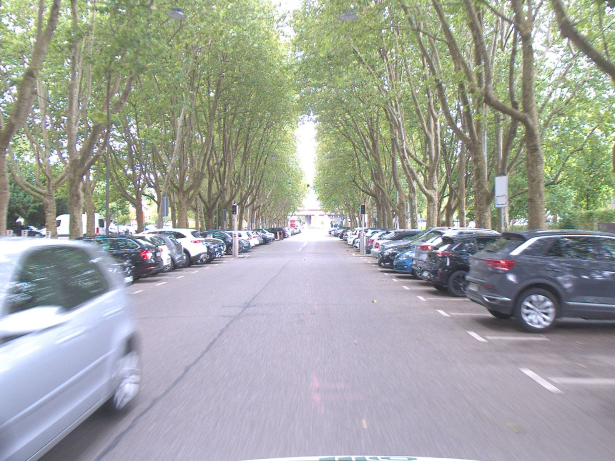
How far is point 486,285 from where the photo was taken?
31.3 feet

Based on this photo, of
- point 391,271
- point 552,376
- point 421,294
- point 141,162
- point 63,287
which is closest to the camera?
point 63,287

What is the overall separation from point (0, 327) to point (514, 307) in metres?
7.67

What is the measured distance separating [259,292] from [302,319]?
15.0 ft

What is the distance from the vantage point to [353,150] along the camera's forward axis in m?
79.4

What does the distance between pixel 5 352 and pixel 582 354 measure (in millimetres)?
6643

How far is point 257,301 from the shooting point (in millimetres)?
13267

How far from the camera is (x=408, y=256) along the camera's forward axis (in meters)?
19.6

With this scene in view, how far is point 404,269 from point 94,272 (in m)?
15.4

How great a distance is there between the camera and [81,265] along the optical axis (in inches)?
193

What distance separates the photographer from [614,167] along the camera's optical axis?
92.9ft

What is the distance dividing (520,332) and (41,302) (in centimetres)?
727

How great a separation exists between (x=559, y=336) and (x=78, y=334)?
6964 millimetres

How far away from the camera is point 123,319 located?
4.97 m

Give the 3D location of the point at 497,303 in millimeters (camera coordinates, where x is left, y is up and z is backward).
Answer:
(-2921, -1074, -9437)

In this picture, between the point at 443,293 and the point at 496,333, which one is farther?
the point at 443,293

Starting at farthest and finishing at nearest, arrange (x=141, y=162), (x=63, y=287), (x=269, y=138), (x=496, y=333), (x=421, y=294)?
(x=269, y=138)
(x=141, y=162)
(x=421, y=294)
(x=496, y=333)
(x=63, y=287)

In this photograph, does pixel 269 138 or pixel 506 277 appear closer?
pixel 506 277

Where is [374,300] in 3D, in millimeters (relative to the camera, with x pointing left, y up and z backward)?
(-1433, -1420, -13172)

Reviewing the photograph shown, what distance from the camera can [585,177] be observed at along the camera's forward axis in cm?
4579

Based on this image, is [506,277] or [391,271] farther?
[391,271]

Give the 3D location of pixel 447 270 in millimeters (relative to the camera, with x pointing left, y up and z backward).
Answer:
(-3243, -888, -14249)

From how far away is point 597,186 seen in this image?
53339mm
